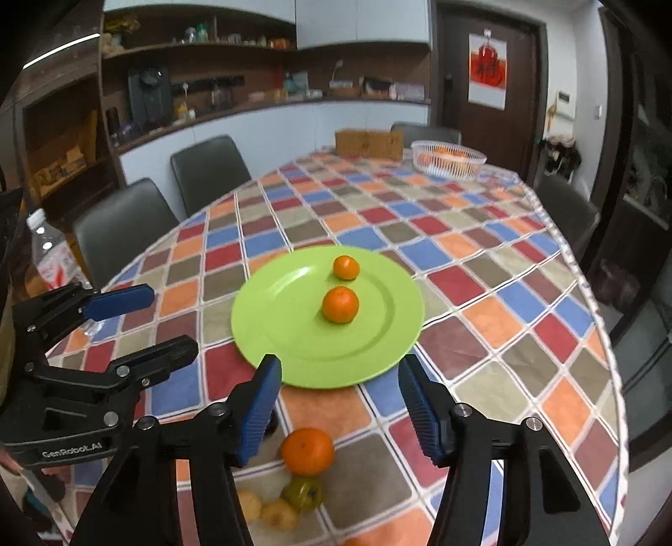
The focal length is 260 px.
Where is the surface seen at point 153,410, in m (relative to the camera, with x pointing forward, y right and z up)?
(0.199, -0.197, -0.128)

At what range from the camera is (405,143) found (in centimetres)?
105.3

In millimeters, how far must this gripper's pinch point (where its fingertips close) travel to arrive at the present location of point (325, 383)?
95

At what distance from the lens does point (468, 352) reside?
0.818 ft

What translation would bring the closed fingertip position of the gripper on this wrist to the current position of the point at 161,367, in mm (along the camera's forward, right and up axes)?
(-31, -86, -1)

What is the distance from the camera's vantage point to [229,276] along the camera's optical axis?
361mm

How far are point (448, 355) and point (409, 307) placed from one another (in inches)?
2.72

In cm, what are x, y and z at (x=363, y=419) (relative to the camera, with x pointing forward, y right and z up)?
(20.4, 2.0, -11.3)

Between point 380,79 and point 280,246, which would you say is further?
point 380,79

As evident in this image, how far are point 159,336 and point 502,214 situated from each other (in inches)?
27.70

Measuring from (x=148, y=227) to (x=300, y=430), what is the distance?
0.874 meters

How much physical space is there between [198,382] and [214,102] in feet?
5.685

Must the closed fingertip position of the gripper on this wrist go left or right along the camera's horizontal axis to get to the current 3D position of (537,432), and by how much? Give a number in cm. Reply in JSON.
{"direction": "right", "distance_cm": 6.5}

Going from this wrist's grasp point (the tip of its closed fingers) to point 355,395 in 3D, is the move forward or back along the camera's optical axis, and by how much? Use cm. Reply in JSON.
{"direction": "forward", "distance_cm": 9.4}

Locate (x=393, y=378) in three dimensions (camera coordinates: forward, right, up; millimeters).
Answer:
(234, 51, -85)

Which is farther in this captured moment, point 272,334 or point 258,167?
point 258,167

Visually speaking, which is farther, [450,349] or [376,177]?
[376,177]

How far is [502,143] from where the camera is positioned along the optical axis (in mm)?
1647

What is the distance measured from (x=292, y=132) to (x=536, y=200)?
5.101ft

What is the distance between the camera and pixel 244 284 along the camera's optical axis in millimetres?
313

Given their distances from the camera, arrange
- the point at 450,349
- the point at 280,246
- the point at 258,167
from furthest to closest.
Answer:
the point at 258,167 → the point at 280,246 → the point at 450,349

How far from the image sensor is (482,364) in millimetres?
236

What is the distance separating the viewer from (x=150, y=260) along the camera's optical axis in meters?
0.419

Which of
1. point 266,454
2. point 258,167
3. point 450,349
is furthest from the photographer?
point 258,167

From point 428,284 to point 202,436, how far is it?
32.0 cm

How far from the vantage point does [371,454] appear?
18.0cm

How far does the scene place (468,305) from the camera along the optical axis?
0.300 meters
